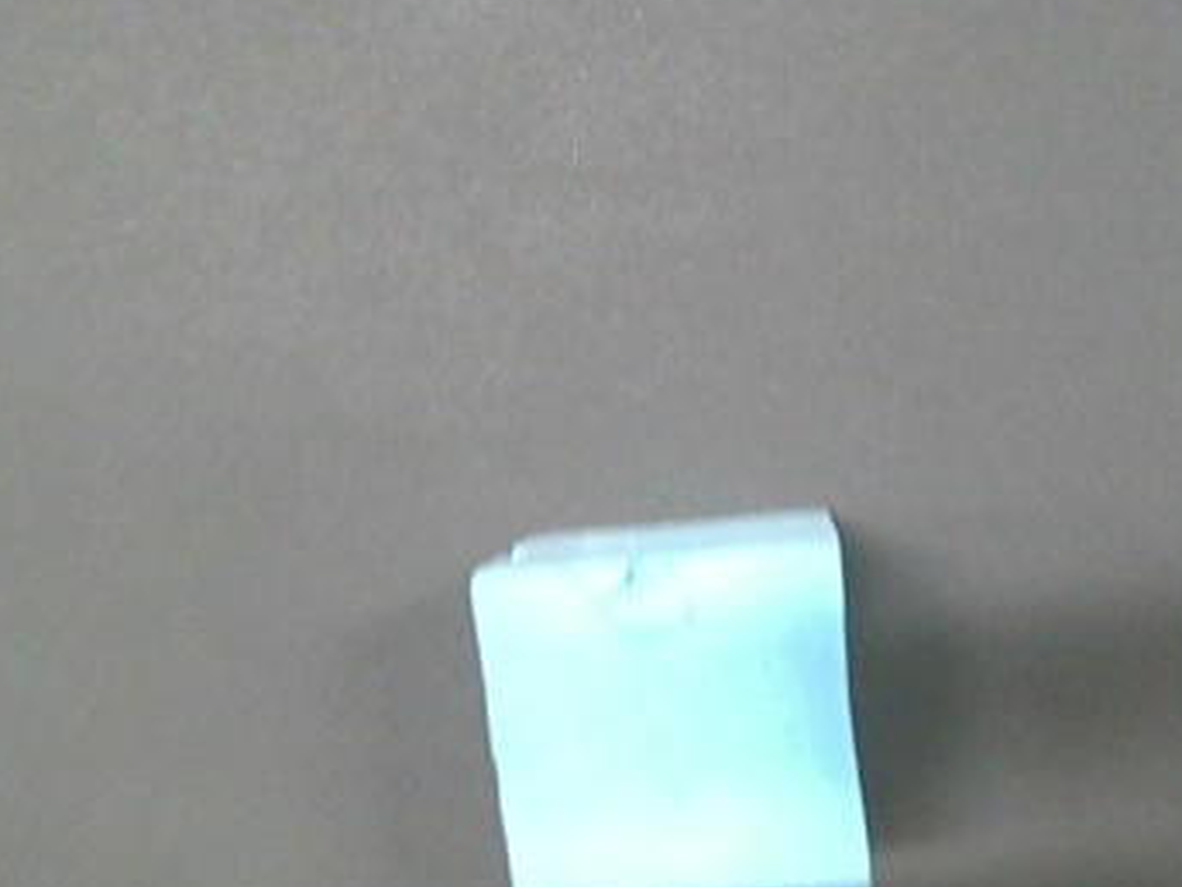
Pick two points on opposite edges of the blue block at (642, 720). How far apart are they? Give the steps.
Physical size ≈ 5.7 cm
Opposite edges: (490, 733), (849, 703)
Size in the image = √((849 − 490)² + (733 − 703)²) = 360 px
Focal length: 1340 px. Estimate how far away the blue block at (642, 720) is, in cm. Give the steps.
Distance = focal length × physical size / size in the image = 1340 × 5.7 / 360 = 21.2 cm
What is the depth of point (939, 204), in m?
0.254
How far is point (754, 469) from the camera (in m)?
0.264
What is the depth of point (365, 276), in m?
0.260
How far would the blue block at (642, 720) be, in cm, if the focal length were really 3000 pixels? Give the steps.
Distance = focal length × physical size / size in the image = 3000 × 5.7 / 360 = 47.5 cm
